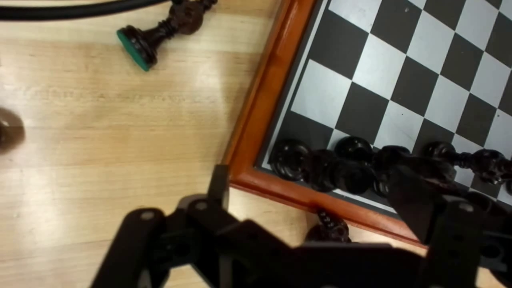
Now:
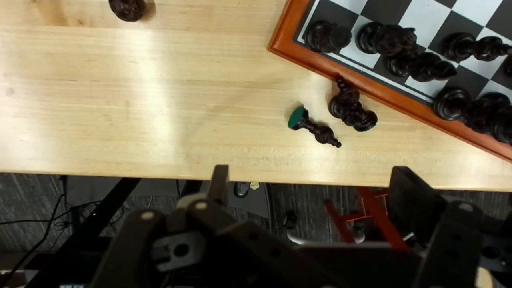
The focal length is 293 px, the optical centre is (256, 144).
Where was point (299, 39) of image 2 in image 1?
[264, 165]
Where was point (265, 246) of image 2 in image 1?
on the gripper
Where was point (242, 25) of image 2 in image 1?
[176, 149]
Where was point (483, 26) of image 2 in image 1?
[454, 133]
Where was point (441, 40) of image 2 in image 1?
[420, 150]
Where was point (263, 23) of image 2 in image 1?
[208, 145]
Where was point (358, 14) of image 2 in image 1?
[332, 128]
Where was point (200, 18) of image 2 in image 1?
[108, 144]
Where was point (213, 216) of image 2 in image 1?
on the gripper
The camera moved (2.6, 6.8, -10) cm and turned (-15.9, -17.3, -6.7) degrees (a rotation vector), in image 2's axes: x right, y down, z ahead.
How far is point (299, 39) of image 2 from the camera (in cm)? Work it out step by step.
Match in image 1: (264, 165)
Lens distortion: small
Without the rotation = (264, 165) rotated by (15.9, 17.3, 6.7) degrees = (360, 88)
Parallax in x = 360 - 299 = 61 px
Pixels from centre = 360 - 256 = 104 px
Depth = (focal length * move right - pixels from centre * move ahead) / parallax = (293 * 2.6 - 104 * (-10)) / 61 = (761.8 - (-1040)) / 61 = 1801.8 / 61 = 29.5 cm
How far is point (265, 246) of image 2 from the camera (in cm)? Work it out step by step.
Match in image 1: it moves with the camera, so can't triangulate
Estimated depth: about 8.6 cm
